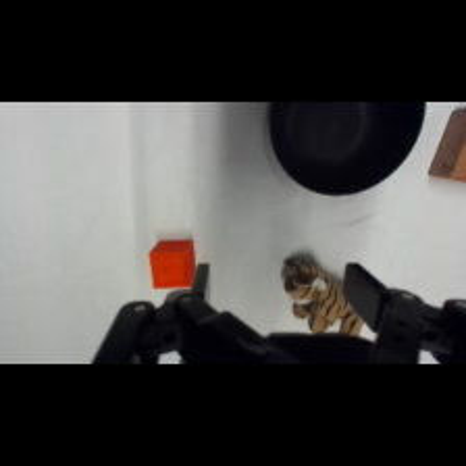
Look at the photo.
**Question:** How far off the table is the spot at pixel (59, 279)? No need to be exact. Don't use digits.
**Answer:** Zero centimetres

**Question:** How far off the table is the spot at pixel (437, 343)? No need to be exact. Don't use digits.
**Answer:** Twenty-nine centimetres

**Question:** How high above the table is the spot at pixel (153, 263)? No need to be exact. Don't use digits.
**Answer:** Five centimetres

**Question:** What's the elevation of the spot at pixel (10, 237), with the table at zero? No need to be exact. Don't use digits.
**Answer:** Zero centimetres

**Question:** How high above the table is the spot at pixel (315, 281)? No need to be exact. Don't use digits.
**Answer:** Six centimetres

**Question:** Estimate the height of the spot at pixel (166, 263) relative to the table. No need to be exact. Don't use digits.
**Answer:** Five centimetres

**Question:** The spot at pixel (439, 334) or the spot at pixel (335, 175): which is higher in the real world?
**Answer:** The spot at pixel (439, 334)

